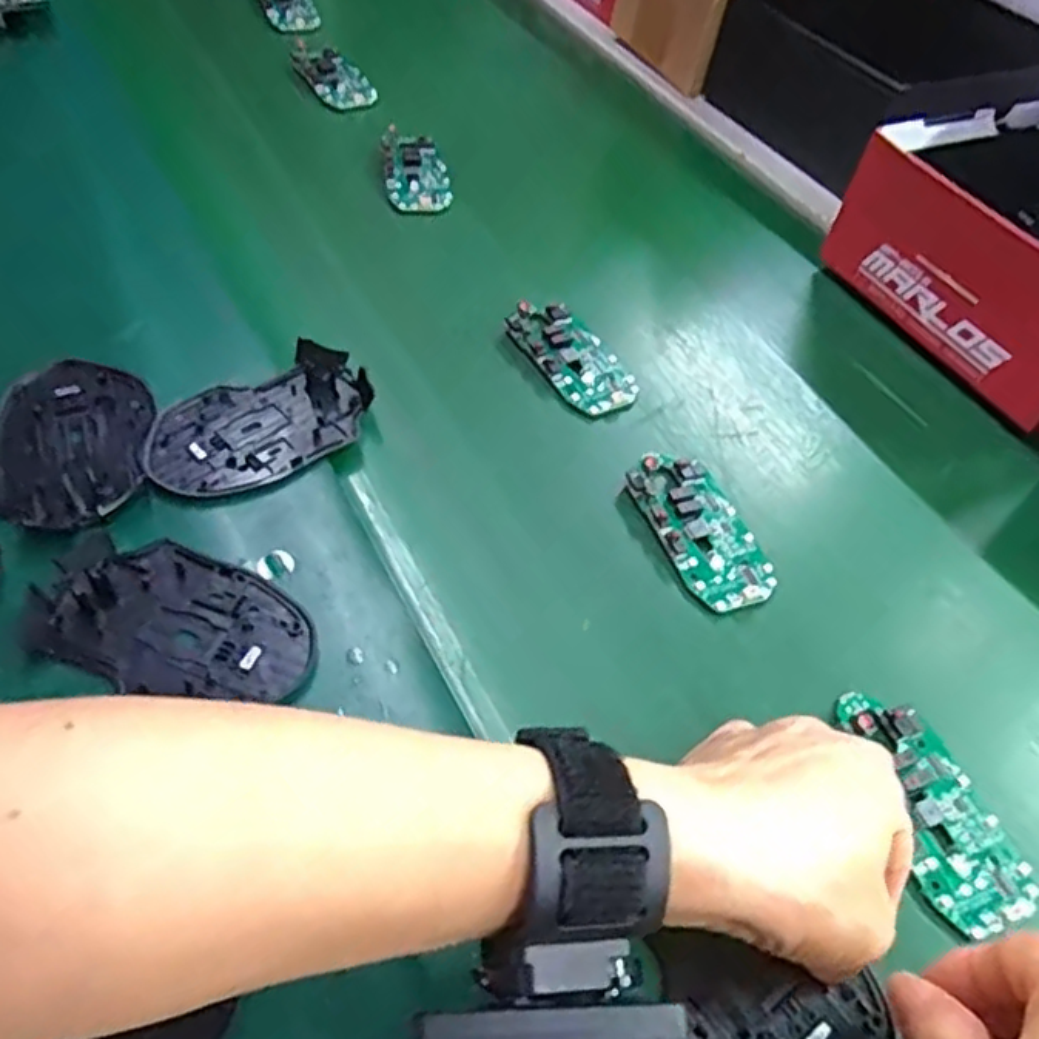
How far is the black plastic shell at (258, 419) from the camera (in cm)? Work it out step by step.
Opposite edges: (151, 482), (365, 370)
Physical size ≈ 12.1 cm
Size in pixels = √((365 − 151)² + (482 − 370)²) = 242 px
Focal length ≈ 860 px
Depth = focal length × physical size ÷ size in pixels = 860 × 12.1 ÷ 242 = 43.0 cm
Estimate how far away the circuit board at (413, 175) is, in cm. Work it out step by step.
Opposite edges: (417, 136), (417, 215)
Physical size ≈ 5.5 cm
Size in pixels = 215 − 136 = 79 px
Depth = focal length × physical size ÷ size in pixels = 860 × 5.5 ÷ 79 = 59.9 cm
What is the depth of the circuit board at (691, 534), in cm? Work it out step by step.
Opposite edges: (651, 452), (746, 608)
Physical size ≈ 8.9 cm
Size in pixels = √((746 − 651)² + (608 − 452)²) = 183 px
Depth = focal length × physical size ÷ size in pixels = 860 × 8.9 ÷ 183 = 41.8 cm
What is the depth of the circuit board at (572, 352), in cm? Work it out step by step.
Opposite edges: (518, 302), (622, 411)
Physical size ≈ 8.6 cm
Size in pixels = √((622 − 518)² + (411 − 302)²) = 151 px
Depth = focal length × physical size ÷ size in pixels = 860 × 8.6 ÷ 151 = 49.0 cm
